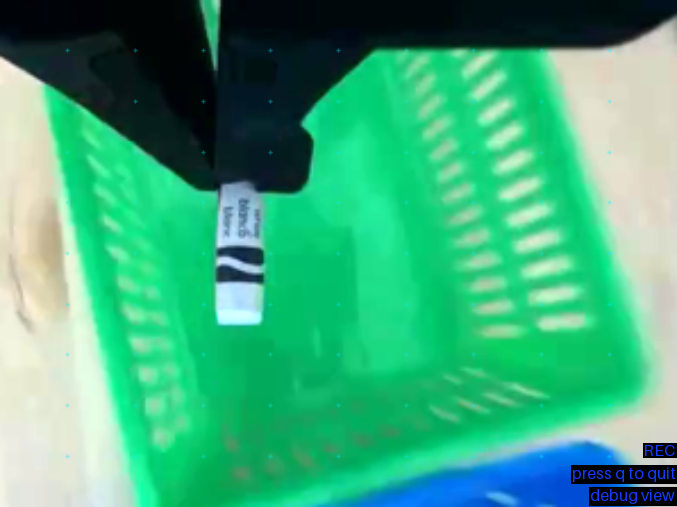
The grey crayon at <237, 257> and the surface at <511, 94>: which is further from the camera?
the surface at <511, 94>
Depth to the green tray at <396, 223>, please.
0.183 metres
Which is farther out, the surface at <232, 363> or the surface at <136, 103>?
the surface at <232, 363>
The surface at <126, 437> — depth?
0.105 metres
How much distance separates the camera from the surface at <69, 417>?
0.153 metres
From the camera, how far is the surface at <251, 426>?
0.159 metres
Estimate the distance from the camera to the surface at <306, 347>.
0.171 metres
